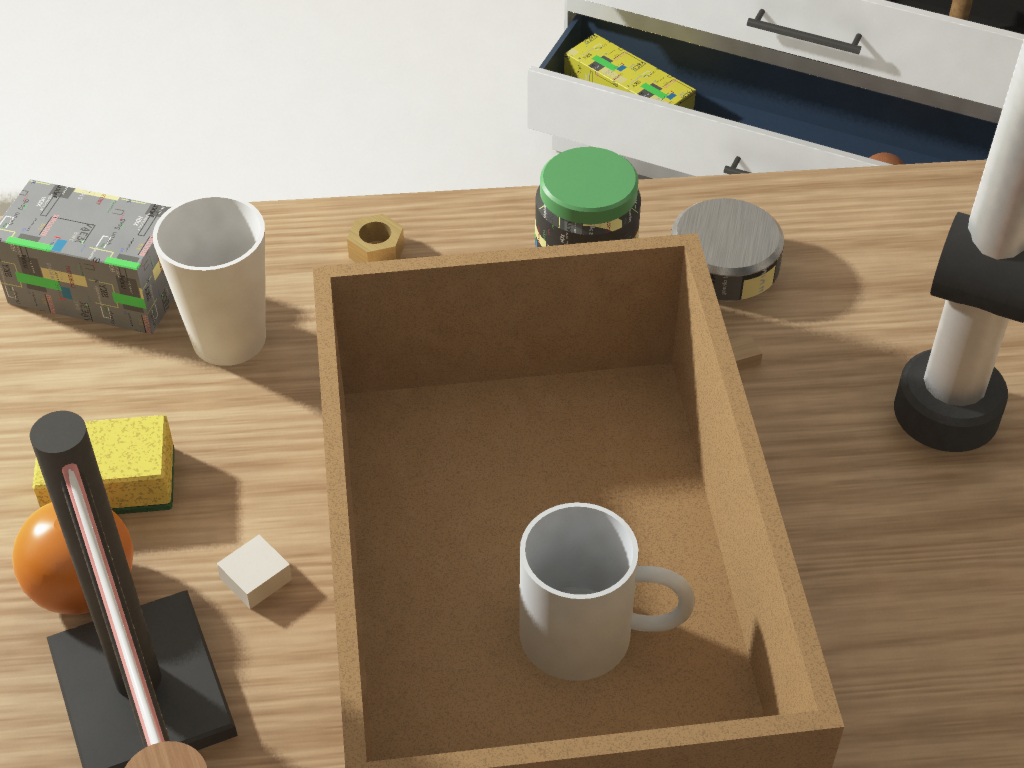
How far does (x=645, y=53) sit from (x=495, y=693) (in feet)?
5.52

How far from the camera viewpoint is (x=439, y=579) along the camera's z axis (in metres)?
1.05

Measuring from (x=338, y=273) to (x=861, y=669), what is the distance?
1.381 feet

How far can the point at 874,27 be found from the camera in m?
2.12

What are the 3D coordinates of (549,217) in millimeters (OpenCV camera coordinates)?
(26, -115, 1118)

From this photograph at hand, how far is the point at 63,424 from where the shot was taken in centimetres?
81.7

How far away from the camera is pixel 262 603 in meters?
1.04

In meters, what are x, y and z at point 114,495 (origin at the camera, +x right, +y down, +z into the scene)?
(-0.263, 0.074, 1.074)

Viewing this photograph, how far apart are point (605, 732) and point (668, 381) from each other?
0.29 metres

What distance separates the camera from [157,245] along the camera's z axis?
1.11 meters

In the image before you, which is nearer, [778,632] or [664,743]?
[664,743]

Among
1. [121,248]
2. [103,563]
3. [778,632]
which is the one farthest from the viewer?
[121,248]

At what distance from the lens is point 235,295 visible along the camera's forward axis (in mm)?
1122

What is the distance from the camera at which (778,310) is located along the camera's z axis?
1217mm

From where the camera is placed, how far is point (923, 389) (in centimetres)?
111.8

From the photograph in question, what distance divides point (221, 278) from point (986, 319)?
0.51 meters

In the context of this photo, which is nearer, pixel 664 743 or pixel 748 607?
pixel 664 743
